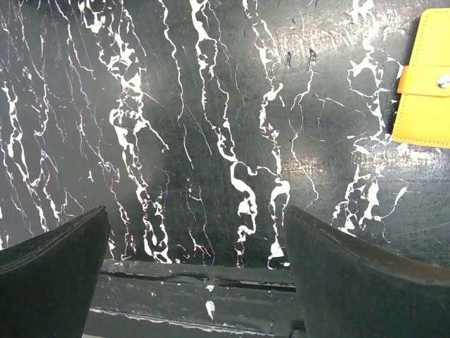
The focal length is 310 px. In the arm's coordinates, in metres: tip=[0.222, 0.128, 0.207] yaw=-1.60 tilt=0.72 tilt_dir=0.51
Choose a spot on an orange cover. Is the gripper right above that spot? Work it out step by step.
Orange cover: pixel (447, 84)
Spot straight below the gripper: (270, 144)
Offset right in the image ≈ 0.137 m
Offset up in the image ≈ 0.062 m
Image right, in the arm's axes = (cos(yaw), sin(yaw)) = (cos(-1.60), sin(-1.60)) = (-0.029, -1.000)
Image up, in the arm's axes = (-sin(yaw), cos(yaw)) = (1.000, -0.029)
Move = offset right × image right + offset up × image up = 0.137 × (-0.029, -1.000) + 0.062 × (1.000, -0.029) = (0.058, -0.139) m
New position = tip + move = (0.222, 0.128) + (0.058, -0.139) = (0.280, -0.011) m
Length of the move = √(0.058² + (-0.139)²) = 0.151 m
Lined up (within 0.02 m)? 0.151 ≥ 0.02, so no
